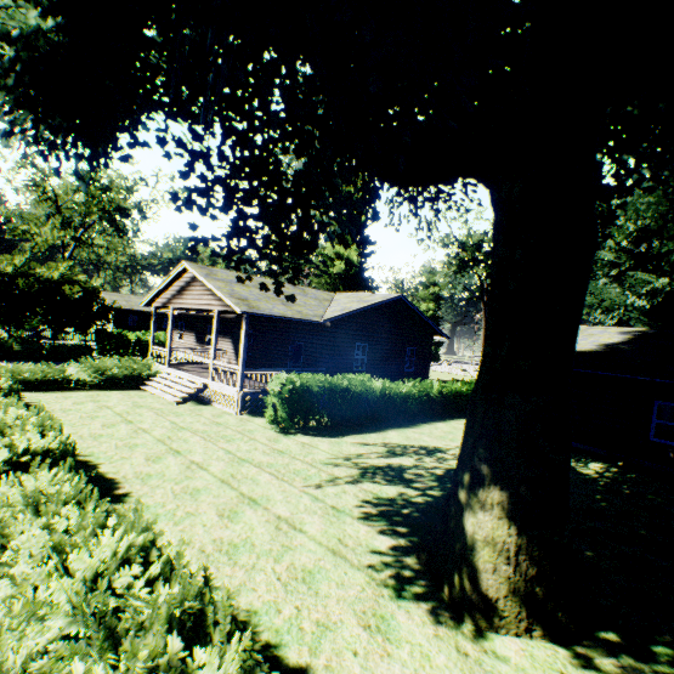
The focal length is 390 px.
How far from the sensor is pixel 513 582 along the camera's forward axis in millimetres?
5217

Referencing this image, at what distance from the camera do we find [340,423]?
653 inches

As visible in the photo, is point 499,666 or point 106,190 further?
point 106,190

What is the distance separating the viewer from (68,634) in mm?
3797

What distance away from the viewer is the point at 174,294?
22.0 m

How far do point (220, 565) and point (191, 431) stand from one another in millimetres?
8246

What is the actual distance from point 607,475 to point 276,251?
13.6 metres

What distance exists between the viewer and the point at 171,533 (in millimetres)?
7161

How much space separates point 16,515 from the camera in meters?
6.25

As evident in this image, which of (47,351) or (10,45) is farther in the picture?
(47,351)

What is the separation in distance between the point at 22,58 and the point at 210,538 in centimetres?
790

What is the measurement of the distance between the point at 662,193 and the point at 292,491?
2546 cm

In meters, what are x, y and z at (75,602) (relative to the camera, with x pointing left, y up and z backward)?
(2.23, -2.28, -3.33)

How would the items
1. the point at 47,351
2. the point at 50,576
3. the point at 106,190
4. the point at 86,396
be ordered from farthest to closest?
the point at 106,190 → the point at 47,351 → the point at 86,396 → the point at 50,576

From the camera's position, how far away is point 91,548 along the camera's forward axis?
4.67 meters

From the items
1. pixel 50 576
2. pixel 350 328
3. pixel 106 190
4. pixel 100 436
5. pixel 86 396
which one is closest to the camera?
pixel 50 576

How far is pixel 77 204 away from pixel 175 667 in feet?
183

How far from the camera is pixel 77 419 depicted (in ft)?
46.4

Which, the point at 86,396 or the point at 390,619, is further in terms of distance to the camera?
the point at 86,396

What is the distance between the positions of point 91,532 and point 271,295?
15.8 meters

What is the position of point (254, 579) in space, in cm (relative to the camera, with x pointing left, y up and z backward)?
(129, -383, -600)

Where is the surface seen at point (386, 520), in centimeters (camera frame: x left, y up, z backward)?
(-111, -406, -834)

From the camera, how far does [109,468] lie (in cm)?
1001
